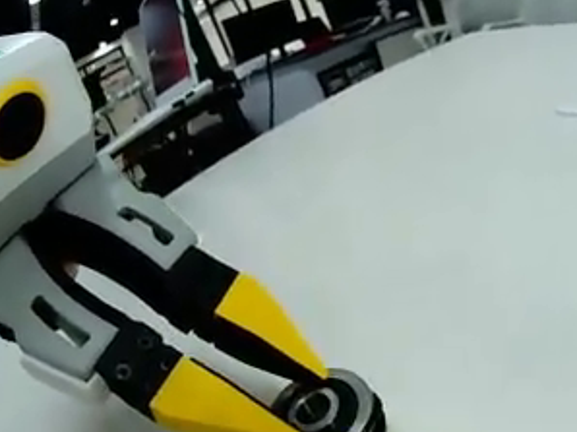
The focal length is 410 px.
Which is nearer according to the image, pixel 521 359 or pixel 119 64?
pixel 521 359

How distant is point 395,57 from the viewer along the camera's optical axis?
2135 mm

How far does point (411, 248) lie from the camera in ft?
0.74

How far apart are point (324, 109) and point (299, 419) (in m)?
0.58

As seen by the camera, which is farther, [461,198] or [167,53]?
[167,53]

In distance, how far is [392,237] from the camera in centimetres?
24.3

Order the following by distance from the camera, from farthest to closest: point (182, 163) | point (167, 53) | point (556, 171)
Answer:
point (182, 163), point (167, 53), point (556, 171)

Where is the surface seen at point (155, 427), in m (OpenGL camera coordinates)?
(-0.073, -0.106, -0.184)

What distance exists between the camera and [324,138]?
48.9 centimetres

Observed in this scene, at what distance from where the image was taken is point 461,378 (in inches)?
5.43

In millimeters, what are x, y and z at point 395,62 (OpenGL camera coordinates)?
(576, 870, -2138)

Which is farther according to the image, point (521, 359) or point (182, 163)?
point (182, 163)

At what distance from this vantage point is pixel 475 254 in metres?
0.20

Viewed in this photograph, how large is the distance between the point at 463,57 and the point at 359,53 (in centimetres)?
150.5

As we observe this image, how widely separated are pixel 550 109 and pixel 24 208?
400mm

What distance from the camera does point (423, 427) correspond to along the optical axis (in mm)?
128

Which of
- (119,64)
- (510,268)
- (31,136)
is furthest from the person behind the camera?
(119,64)

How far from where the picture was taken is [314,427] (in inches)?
4.87

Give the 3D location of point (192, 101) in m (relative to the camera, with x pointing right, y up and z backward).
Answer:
(-0.148, 0.171, -0.592)

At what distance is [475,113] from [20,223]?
0.39 m

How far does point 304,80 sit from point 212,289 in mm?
1984

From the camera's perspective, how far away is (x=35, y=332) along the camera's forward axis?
4.48 inches

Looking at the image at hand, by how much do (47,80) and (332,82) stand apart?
6.687 ft
